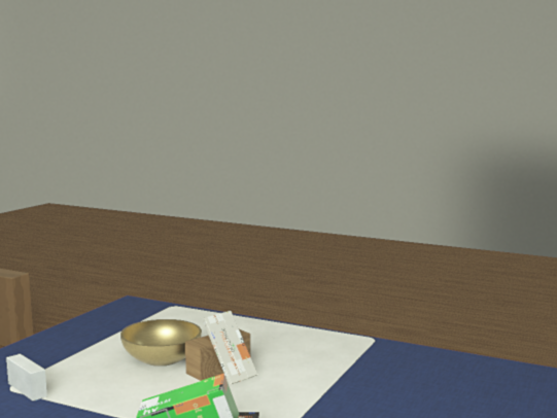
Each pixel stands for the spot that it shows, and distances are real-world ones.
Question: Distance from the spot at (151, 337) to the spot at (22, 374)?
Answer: 0.213 m.

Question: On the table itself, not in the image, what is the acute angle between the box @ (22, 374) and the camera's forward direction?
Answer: 44°.

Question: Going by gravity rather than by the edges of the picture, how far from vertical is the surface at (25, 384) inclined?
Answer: 0°.

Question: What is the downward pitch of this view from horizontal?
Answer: 10°.

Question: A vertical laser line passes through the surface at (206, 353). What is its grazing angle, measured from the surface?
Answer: 0°.

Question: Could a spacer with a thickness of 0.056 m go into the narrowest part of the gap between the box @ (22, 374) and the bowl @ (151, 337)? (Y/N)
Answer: Y.

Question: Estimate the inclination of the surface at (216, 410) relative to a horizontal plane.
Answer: 90°.

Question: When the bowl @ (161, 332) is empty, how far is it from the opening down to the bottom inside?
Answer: 0.039 m.

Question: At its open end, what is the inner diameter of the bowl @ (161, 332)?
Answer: 0.107 m.

